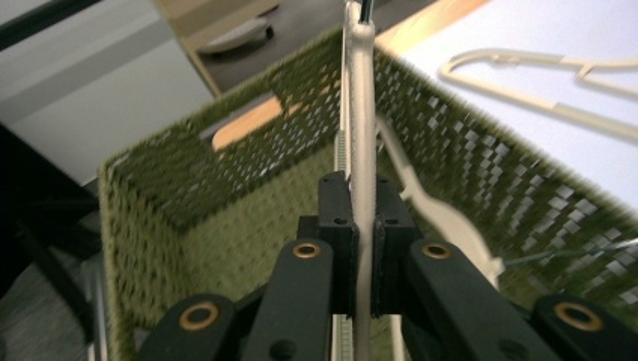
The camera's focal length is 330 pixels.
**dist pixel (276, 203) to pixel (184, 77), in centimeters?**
116.4 cm

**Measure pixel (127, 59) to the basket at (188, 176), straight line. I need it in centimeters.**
109.9 cm

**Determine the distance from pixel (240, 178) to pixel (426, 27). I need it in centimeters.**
38.2 cm

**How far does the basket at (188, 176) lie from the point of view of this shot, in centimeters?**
32.5 cm

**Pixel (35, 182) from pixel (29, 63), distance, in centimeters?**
38.3 cm

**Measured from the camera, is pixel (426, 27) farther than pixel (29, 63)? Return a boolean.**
False

